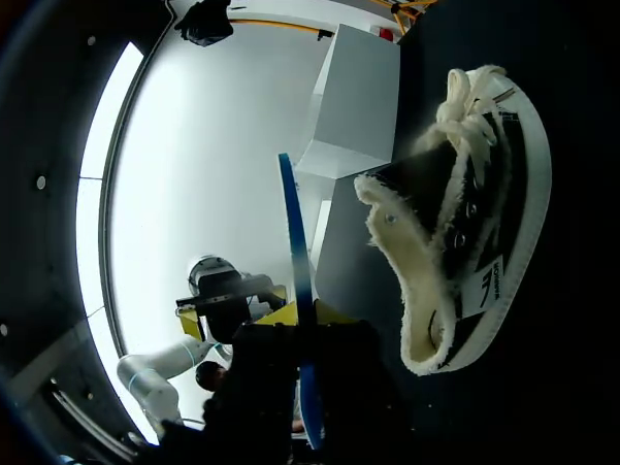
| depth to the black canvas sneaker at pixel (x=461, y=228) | 8.5 cm |
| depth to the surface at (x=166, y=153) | 134.3 cm |
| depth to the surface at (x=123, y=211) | 134.8 cm |
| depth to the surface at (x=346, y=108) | 31.7 cm |
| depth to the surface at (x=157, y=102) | 125.1 cm |
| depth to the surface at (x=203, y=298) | 25.0 cm |
